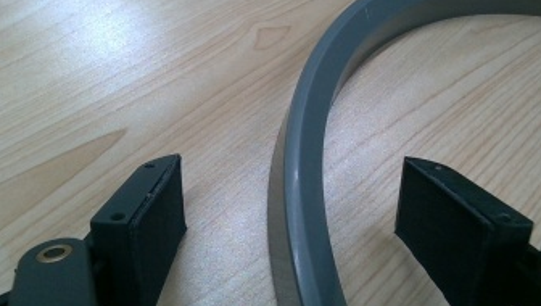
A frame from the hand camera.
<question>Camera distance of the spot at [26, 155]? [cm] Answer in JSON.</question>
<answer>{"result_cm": 11.2}</answer>
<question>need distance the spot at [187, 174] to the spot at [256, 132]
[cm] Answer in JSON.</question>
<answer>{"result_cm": 2.9}</answer>
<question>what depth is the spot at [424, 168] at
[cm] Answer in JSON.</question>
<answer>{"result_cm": 8.4}</answer>
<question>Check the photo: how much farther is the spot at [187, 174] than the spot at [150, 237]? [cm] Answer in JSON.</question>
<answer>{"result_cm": 4.5}</answer>
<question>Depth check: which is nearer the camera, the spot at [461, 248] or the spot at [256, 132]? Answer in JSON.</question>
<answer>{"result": "spot at [461, 248]"}</answer>
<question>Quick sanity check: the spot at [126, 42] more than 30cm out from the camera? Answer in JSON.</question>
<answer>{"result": false}</answer>
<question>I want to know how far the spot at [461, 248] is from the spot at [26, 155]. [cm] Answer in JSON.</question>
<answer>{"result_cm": 12.7}</answer>
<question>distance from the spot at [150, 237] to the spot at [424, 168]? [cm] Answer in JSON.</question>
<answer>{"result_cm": 6.4}</answer>
